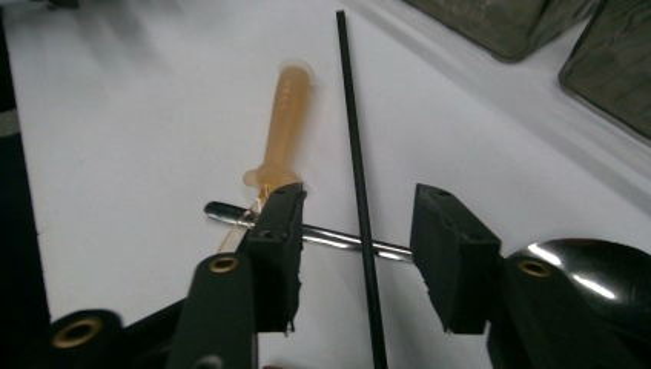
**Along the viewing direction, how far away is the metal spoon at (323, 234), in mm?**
152 mm

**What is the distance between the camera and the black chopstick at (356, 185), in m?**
0.159 m

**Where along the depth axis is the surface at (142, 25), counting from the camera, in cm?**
27.6 cm

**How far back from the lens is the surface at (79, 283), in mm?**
159 mm

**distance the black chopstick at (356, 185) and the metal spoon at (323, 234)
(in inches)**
1.1 in

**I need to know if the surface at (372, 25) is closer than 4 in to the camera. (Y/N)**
N

